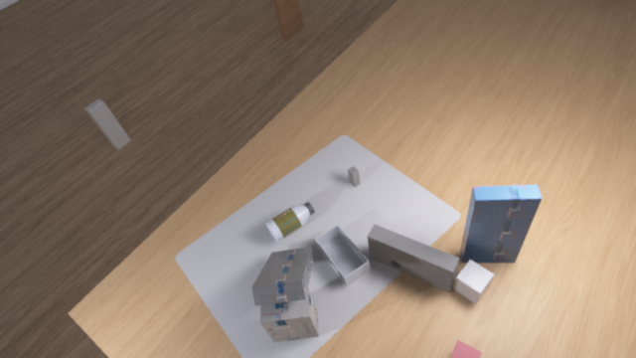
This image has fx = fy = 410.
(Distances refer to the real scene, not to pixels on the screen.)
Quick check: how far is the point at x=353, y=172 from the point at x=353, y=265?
Approximately 0.224 m
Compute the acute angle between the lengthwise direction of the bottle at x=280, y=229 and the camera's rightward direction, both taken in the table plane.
Approximately 34 degrees
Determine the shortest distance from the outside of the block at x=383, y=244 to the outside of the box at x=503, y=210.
Approximately 0.041 m
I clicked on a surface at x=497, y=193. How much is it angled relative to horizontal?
Approximately 0 degrees
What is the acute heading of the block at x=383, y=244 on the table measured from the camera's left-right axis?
Approximately 32 degrees
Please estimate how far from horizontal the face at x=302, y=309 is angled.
Approximately 0 degrees
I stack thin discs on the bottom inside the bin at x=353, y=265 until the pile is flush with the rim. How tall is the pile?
Approximately 0.038 m
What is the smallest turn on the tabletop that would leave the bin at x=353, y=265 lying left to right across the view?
Approximately 58 degrees
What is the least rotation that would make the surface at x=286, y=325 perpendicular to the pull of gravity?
Approximately 90 degrees
